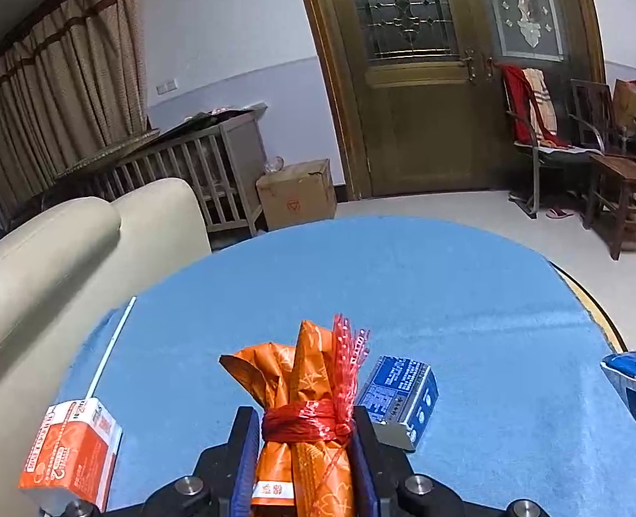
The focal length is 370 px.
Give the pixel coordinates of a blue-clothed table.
(477, 301)

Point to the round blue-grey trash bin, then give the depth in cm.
This image doesn't seem to have a round blue-grey trash bin in it.

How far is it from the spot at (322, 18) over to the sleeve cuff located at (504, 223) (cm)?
The camera can't see the sleeve cuff from here.

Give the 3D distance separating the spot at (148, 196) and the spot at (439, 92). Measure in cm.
222.0 centimetres.

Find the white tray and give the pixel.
I can't see the white tray here.

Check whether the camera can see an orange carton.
Yes.

